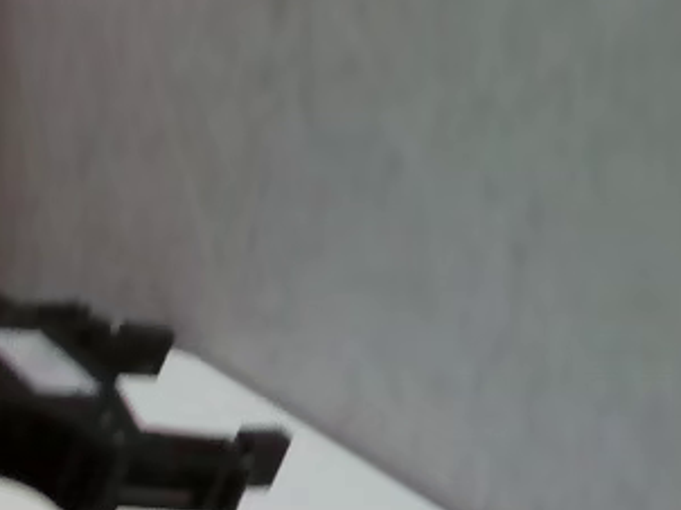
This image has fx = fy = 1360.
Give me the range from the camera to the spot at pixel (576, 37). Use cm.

68.3cm.

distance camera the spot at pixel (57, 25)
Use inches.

Depth: 40.1in.

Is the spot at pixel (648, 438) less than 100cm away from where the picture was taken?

yes

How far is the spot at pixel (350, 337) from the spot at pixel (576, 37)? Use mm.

About 240mm apart.

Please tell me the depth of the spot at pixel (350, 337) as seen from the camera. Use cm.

82.2cm, roughly.

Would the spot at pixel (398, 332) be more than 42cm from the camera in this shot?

yes

